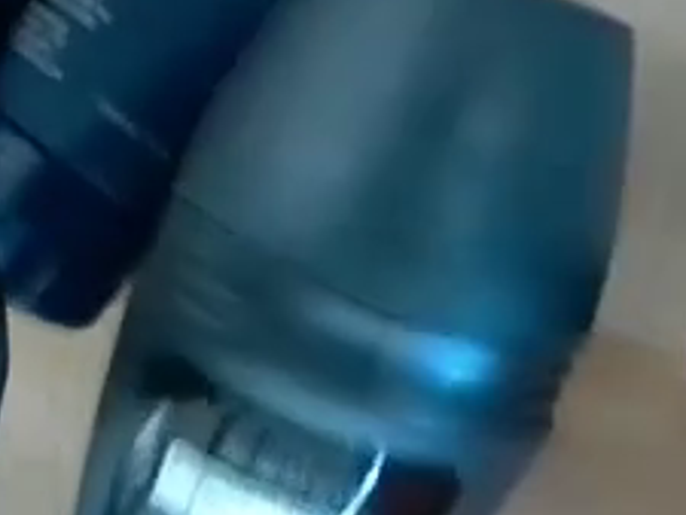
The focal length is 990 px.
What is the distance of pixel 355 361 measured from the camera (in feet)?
0.314

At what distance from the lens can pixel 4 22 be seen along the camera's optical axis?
127 mm

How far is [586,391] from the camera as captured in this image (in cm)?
14.0

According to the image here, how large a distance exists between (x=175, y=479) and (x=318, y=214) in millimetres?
33

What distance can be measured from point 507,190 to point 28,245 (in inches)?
2.45

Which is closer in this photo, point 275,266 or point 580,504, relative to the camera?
point 275,266

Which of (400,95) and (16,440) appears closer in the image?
(400,95)

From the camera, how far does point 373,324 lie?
0.095m

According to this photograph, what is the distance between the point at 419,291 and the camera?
0.094m

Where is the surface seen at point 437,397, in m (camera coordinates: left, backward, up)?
(-0.009, -0.097, -0.013)

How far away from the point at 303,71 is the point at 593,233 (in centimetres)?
3.3

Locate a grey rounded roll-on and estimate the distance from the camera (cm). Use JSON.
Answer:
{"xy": [394, 181], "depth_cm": 9.3}

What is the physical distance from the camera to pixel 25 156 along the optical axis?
0.396 ft

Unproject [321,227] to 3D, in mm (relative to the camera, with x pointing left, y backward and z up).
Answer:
(2, -95, 3)

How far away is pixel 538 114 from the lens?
95 mm

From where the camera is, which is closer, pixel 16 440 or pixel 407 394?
pixel 407 394

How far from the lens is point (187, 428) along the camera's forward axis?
0.103 m
